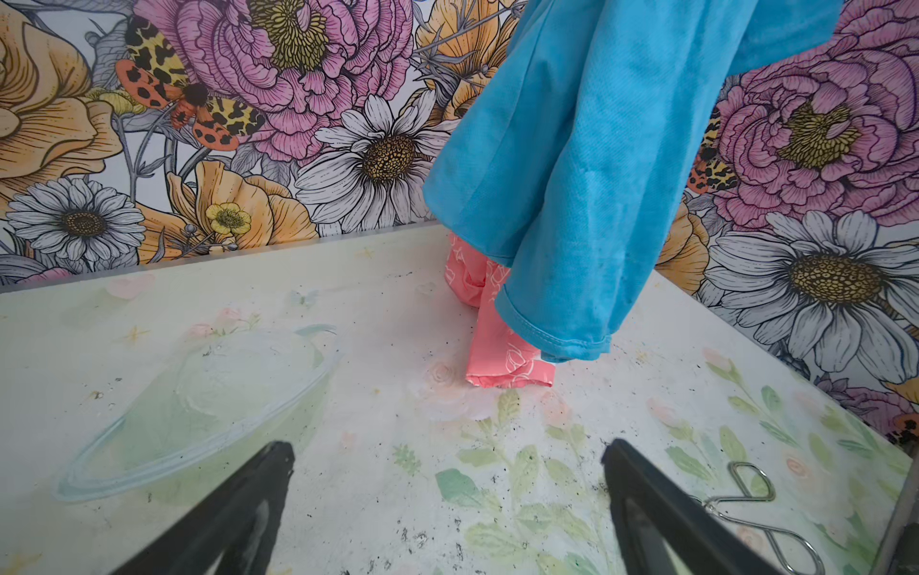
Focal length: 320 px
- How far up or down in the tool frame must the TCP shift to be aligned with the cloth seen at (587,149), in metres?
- Shift 0.065 m up.
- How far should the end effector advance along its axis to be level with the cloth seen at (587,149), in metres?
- Close to 0.146 m.
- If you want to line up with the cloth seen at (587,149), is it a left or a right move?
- Confirmed: right.
